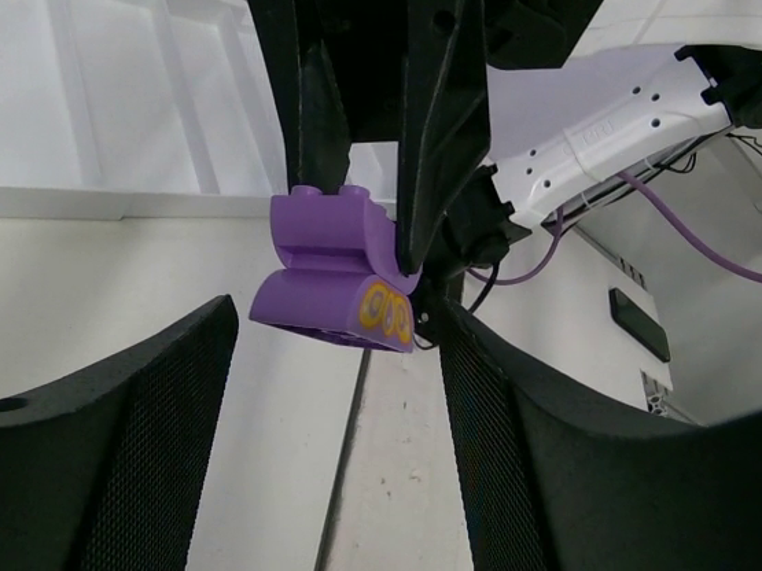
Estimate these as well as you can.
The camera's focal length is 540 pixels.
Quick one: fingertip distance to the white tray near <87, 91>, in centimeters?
~43.4 centimeters.
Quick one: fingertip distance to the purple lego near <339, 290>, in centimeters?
~0.7 centimeters.
